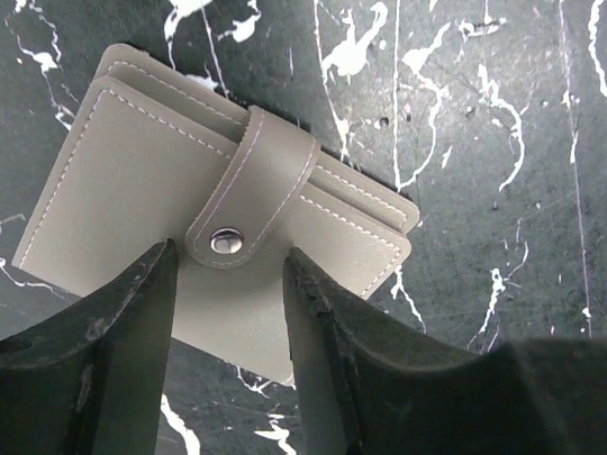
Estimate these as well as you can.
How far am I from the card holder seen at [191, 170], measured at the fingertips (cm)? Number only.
2.8

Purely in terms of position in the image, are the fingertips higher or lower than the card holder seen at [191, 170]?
lower

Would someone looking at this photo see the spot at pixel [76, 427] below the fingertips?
yes

